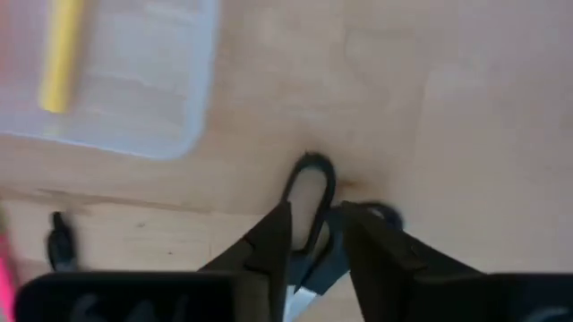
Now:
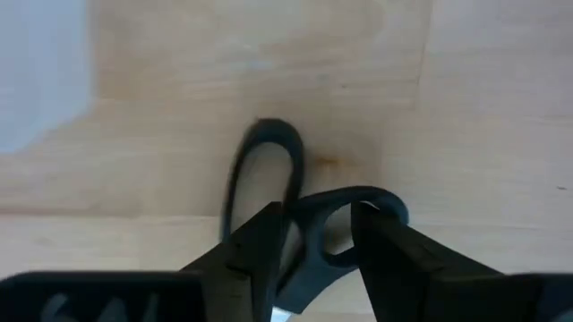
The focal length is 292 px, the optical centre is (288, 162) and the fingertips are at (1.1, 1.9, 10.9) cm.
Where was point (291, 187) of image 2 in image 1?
[324, 199]
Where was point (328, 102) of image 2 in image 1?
[354, 144]
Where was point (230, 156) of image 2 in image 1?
[285, 175]
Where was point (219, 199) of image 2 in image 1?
[275, 204]
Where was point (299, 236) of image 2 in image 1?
[329, 233]
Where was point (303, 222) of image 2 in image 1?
[333, 222]
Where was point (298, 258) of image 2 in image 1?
[325, 250]
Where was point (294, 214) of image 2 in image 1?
[325, 218]
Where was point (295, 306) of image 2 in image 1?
[319, 288]
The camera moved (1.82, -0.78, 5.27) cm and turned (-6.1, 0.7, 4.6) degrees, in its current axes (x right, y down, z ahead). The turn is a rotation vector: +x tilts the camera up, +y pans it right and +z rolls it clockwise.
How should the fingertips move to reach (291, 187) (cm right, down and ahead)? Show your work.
Match in image 1: (324, 199)
Lens distortion: small
Without the rotation = (324, 199) rotated by (6.1, -0.7, -4.6) degrees = (322, 165)
Disparity in x = 322 − 291 = 31 px
Pixels from centre = 322 − 288 = 34 px
Depth = (focal length × move right − pixels from centre × move ahead) / disparity = (292 × 1.82 − 34 × 5.27) / 31 = (531.44 − 179.18) / 31 = 352.26 / 31 = 11.4 cm
Right of the camera = (x − centre x) × depth / focal length = (291 − 288) × 11.4 / 292 = 0.1 cm
Down from the camera = (y − centre y) × depth / focal length = (187 − 162) × 11.4 / 292 = 1.0 cm
From the fingertips = (right, down, depth) − fingertips = (0.1, 1.0, 11.4) − (1.1, 1.9, 10.9) = (-1.0, -0.9, 0.5) cm
Would the fingertips close on that exact spot? maybe
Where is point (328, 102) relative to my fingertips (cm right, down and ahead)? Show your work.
Match in image 1: (354, 144)
Lens distortion: small
Without the rotation = (354, 144) rotated by (6.1, -0.7, -4.6) degrees = (348, 107)
Disparity in x = 348 − 328 = 20 px
Pixels from centre = 348 − 288 = 60 px
Depth = (focal length × move right − pixels from centre × move ahead) / disparity = (292 × 1.82 − 60 × 5.27) / 20 = (531.44 − 316.2) / 20 = 215.24 / 20 = 10.8 cm
Right of the camera = (x − centre x) × depth / focal length = (328 − 288) × 10.8 / 292 = 1.5 cm
Down from the camera = (y − centre y) × depth / focal length = (102 − 162) × 10.8 / 292 = -2.2 cm
From the fingertips = (right, down, depth) − fingertips = (1.5, -2.2, 10.8) − (1.1, 1.9, 10.9) = (0.4, -4.1, -0.1) cm
Would the fingertips close on that exact spot? no
